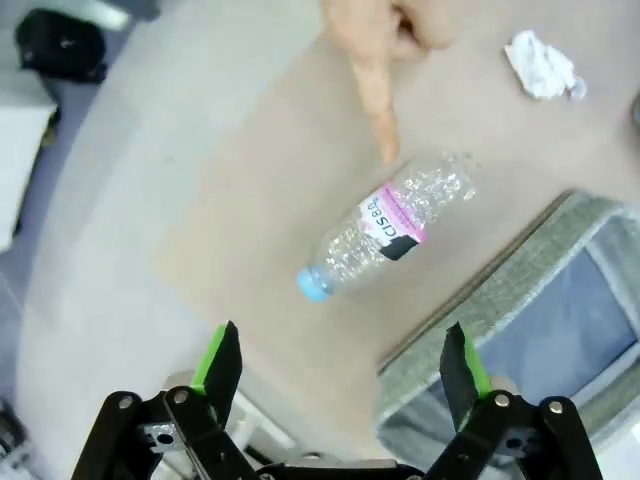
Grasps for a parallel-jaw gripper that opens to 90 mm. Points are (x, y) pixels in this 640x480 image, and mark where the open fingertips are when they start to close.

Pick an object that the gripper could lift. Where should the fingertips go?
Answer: [[518, 88], [554, 45]]

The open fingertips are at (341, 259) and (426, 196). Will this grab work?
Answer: No

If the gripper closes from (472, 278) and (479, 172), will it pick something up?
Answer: No

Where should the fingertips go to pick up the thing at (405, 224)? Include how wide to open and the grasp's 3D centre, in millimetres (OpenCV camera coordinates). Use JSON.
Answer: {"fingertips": [[351, 194], [409, 260]], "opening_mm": 74, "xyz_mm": [48, -14, 301]}

